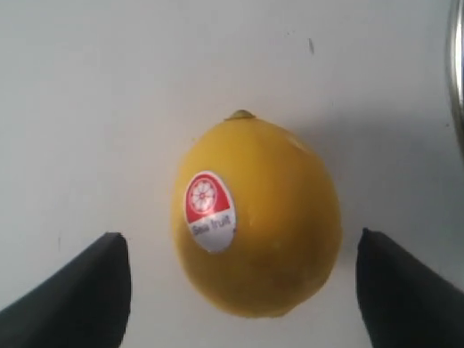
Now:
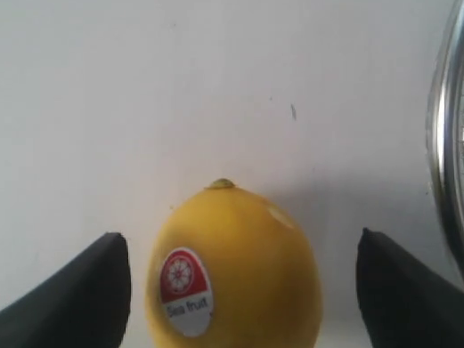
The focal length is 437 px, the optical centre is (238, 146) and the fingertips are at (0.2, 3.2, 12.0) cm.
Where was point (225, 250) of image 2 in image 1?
[246, 172]
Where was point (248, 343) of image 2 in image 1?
[269, 259]
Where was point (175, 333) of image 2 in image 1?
[200, 250]
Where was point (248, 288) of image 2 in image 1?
[269, 207]
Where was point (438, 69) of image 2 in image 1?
out of view
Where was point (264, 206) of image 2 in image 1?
[282, 136]
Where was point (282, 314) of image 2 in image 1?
[302, 232]
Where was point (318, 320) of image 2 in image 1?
[338, 239]
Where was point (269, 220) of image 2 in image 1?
[288, 147]
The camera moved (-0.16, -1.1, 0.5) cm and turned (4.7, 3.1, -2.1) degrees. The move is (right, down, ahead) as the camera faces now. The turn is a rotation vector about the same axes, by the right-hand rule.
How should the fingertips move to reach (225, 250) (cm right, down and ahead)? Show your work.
Match in image 1: (246, 172)
Lens distortion: small
With the camera's turn undone = (246, 172) rotated by (-4.7, -3.1, 2.1) degrees = (221, 208)
Disparity in y = 208 − 250 = -42 px
Pixels from centre = 208 − 146 = 62 px
Depth = (focal length × move down − pixels from centre × move ahead) / disparity = (437 × (-1.1) − 62 × 0.5) / (-42) = (-480.7 − 31) / (-42) = -511.7 / (-42) = 12.2 cm
Right of the camera = (x − centre x) × depth / focal length = (225 − 238) × 12.2 / 437 = -0.4 cm
Down from the camera = (y − centre y) × depth / focal length = (250 − 146) × 12.2 / 437 = 2.9 cm
From the fingertips = (right, down, depth) − fingertips = (-0.4, 2.9, 12.2) − (0.2, 3.2, 12.0) = (-0.6, -0.3, 0.2) cm
If I closed now, would that point be between the fingertips? yes
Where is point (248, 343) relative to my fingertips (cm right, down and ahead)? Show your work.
Match in image 1: (269, 259)
Lens distortion: small
With the camera's turn undone = (269, 259) rotated by (-4.7, -3.1, 2.1) degrees = (241, 299)
Disparity in y = 299 − 343 = -44 px
Pixels from centre = 299 − 146 = 153 px
Depth = (focal length × move down − pixels from centre × move ahead) / disparity = (437 × (-1.1) − 153 × 0.5) / (-44) = (-480.7 − 76.5) / (-44) = -557.2 / (-44) = 12.7 cm
Right of the camera = (x − centre x) × depth / focal length = (248 − 238) × 12.7 / 437 = 0.3 cm
Down from the camera = (y − centre y) × depth / focal length = (343 − 146) × 12.7 / 437 = 5.7 cm
From the fingertips = (right, down, depth) − fingertips = (0.3, 5.7, 12.7) − (0.2, 3.2, 12.0) = (0.1, 2.5, 0.7) cm
If I closed now, would that point be between the fingertips? no
